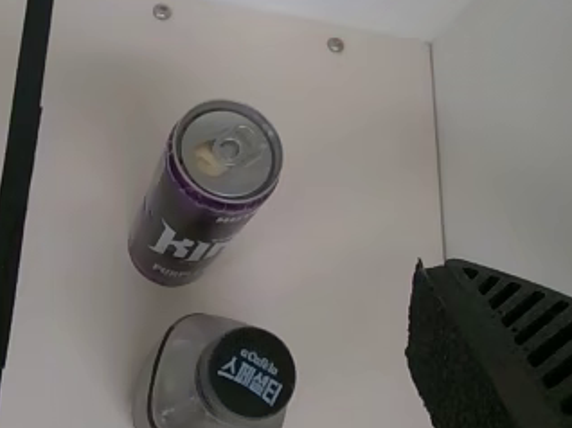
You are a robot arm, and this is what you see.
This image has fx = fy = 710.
Side to side, the width of the can at x=220, y=168 is about 0.051 m.
In the depth comparison of the bottle at x=220, y=378 and the can at x=220, y=168, the closer one is the bottle.
